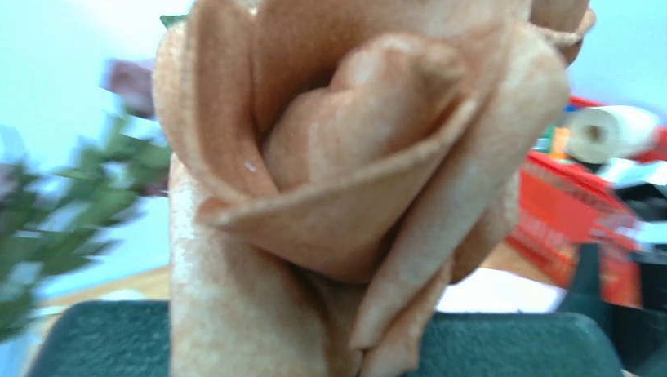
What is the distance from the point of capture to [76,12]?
520 millimetres

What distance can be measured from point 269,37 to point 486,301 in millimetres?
660

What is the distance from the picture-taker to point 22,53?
0.513m

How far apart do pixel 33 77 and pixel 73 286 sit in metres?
0.387

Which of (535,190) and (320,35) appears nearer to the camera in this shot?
(320,35)

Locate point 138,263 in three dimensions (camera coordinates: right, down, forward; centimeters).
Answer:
(-40.7, 15.6, 73.1)

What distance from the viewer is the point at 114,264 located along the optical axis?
70.8 cm

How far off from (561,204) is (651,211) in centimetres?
32.3

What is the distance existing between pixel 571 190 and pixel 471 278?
23.4 centimetres

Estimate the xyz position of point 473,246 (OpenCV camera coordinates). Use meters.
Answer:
(0.029, 0.012, 0.072)

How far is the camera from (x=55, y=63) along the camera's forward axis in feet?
1.753

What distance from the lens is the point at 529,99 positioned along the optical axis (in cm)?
5.3

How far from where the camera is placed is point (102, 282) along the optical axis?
2.234 feet

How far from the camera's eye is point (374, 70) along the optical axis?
0.190ft

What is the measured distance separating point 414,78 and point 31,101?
0.692 m

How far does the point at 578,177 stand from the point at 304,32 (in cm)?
58.4

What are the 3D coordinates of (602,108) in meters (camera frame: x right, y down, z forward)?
(0.504, -0.149, 0.654)

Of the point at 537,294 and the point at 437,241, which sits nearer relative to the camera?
the point at 437,241

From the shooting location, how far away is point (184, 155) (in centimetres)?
5.5

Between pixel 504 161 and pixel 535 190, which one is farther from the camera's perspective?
pixel 535 190

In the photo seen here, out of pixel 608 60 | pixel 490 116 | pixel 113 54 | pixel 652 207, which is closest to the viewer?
pixel 490 116

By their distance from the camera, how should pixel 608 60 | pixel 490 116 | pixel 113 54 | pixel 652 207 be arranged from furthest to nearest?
pixel 608 60 > pixel 113 54 > pixel 652 207 > pixel 490 116

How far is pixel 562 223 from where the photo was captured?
22.67 inches
